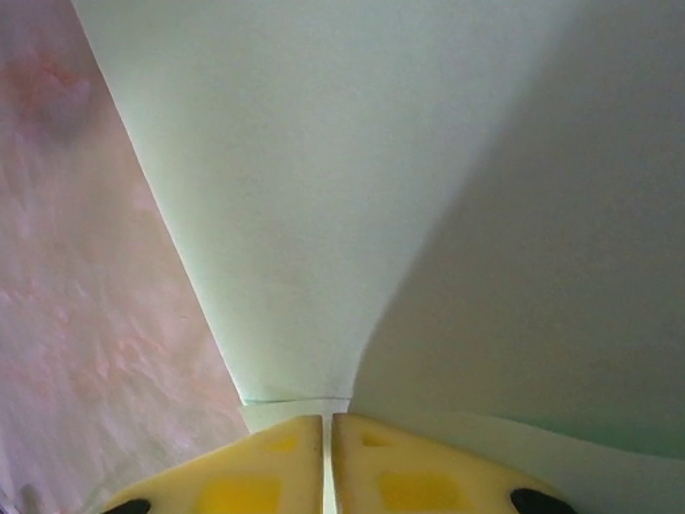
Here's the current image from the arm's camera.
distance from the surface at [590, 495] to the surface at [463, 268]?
about 3.2 cm
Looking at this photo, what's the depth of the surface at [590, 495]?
about 6.7 cm
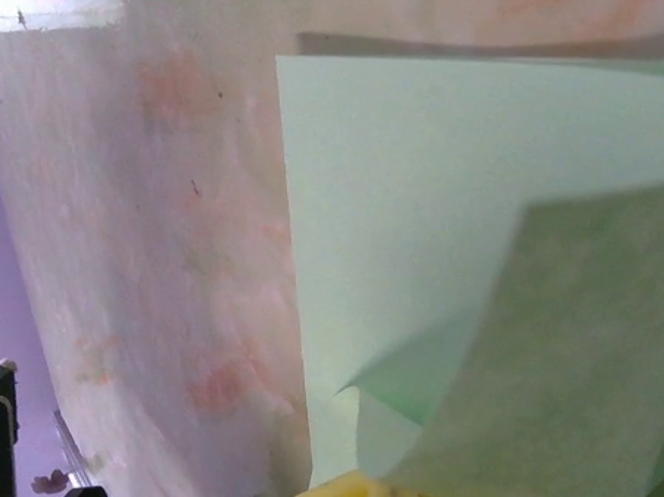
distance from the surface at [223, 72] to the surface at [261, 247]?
about 3.6 cm
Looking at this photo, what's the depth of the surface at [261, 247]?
about 12.1 cm
